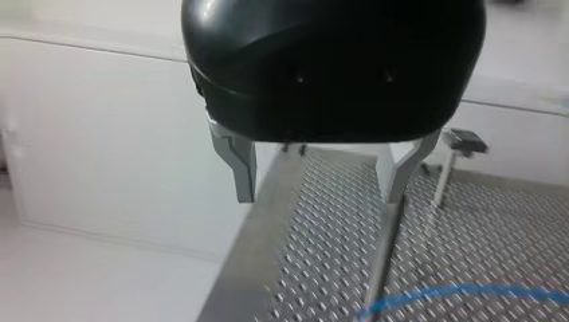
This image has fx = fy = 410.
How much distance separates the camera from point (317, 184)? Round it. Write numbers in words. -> sixty centimetres
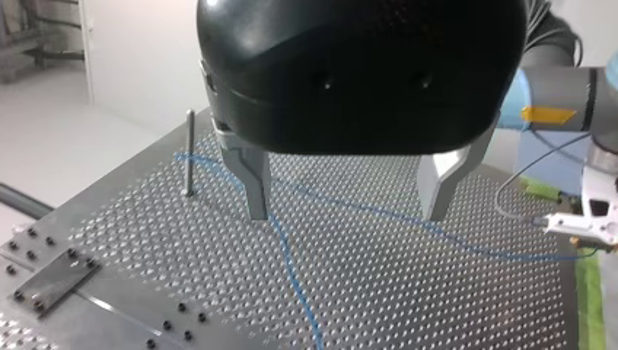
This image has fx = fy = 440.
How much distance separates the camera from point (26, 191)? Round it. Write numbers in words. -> one hundred fifty-five centimetres
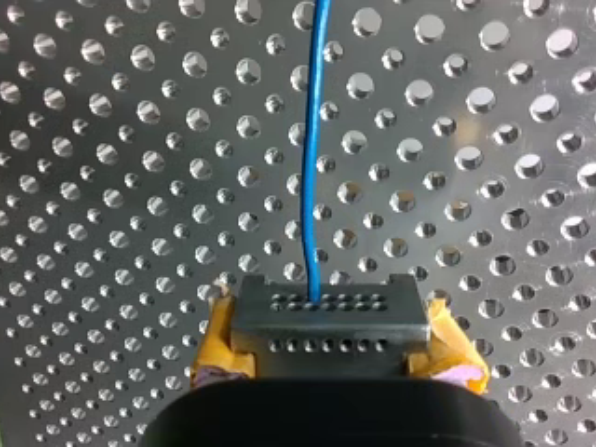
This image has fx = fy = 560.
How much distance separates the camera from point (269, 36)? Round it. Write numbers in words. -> nineteen centimetres
